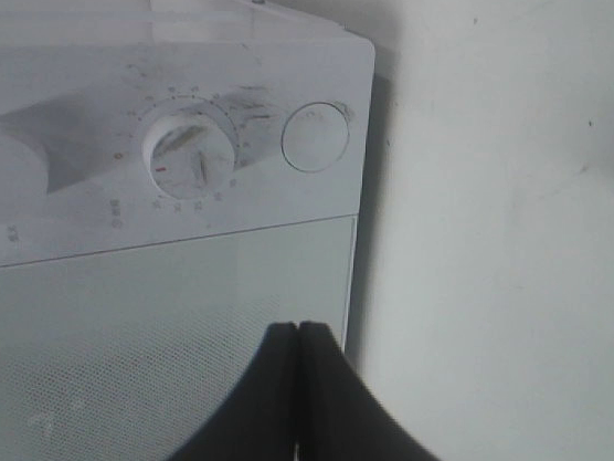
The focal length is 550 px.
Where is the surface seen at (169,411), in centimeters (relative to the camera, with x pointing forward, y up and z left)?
(30.9, -10.0, 7.6)

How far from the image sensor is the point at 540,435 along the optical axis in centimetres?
22.1

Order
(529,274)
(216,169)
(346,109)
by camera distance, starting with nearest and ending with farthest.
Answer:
1. (529,274)
2. (216,169)
3. (346,109)

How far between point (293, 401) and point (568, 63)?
0.152 meters

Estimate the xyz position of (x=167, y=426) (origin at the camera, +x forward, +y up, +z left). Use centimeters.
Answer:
(31.2, -10.9, 7.8)

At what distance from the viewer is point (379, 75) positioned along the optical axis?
0.295 metres

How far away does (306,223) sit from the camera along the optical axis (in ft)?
0.948

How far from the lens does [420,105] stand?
10.38 inches

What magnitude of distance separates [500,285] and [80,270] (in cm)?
18.4

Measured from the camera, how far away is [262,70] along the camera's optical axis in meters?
0.243

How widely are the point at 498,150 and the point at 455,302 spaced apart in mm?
76

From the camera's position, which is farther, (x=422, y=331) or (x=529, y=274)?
(x=422, y=331)

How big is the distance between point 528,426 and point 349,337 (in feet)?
0.510

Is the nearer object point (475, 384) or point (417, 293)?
point (475, 384)

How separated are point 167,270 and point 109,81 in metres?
0.094

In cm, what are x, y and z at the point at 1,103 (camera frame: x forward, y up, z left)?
(20.8, 4.8, 11.6)

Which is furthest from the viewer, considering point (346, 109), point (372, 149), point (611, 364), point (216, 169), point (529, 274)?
point (372, 149)

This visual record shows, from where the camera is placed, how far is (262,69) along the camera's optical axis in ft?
0.796

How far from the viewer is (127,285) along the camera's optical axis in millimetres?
264

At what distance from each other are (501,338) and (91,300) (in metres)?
0.185

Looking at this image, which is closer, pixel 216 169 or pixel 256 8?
pixel 216 169

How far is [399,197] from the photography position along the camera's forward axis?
0.291 m

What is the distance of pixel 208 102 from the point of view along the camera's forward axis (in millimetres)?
239
